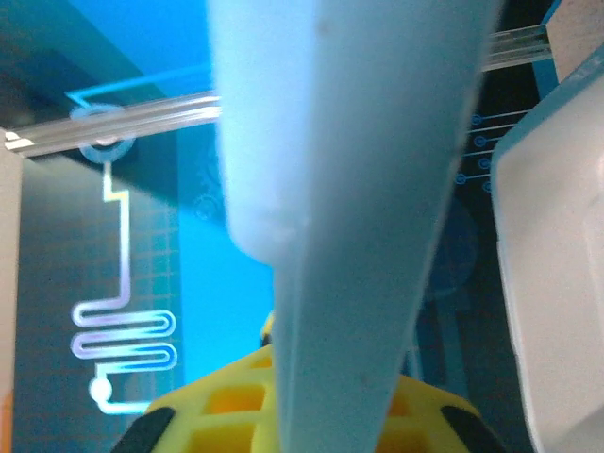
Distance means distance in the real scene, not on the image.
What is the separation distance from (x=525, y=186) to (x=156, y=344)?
1.882ft

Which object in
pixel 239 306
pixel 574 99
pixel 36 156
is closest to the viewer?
pixel 574 99

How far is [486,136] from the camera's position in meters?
0.57

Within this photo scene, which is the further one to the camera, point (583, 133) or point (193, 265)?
point (193, 265)

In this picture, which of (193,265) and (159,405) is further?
(193,265)

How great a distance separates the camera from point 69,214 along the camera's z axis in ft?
2.25

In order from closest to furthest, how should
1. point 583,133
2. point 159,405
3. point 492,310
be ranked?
point 159,405, point 583,133, point 492,310

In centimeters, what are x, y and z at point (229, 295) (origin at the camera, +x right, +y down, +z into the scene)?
(-11.9, 10.6, 59.9)

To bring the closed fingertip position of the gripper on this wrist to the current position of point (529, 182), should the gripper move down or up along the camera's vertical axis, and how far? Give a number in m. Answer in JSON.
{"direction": "up", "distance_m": 0.070}

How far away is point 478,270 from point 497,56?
33.1 cm

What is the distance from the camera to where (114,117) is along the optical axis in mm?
674

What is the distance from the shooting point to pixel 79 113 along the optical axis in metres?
0.68

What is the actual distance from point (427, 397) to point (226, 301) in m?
0.56

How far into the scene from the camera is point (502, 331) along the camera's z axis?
1.708 feet

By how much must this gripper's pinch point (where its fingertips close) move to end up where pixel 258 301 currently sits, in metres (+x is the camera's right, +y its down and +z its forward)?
(-0.073, 0.079, 0.496)

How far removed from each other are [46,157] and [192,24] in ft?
1.45

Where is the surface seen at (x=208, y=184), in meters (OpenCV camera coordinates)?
(-0.164, -0.079, 0.638)

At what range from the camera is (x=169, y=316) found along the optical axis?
61.2cm

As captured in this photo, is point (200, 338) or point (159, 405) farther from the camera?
point (200, 338)

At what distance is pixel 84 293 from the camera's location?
65.1 centimetres

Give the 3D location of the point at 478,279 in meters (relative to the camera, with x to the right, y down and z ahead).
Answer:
(0.256, 0.072, 0.537)

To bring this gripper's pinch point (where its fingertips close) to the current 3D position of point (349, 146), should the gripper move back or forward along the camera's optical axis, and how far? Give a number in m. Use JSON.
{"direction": "back", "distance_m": 0.049}

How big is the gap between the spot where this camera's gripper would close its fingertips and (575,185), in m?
0.27

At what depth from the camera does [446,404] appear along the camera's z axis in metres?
0.06

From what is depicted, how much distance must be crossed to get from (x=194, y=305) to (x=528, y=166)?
511 mm

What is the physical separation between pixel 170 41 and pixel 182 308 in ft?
1.33

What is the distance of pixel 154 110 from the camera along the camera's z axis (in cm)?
66.3
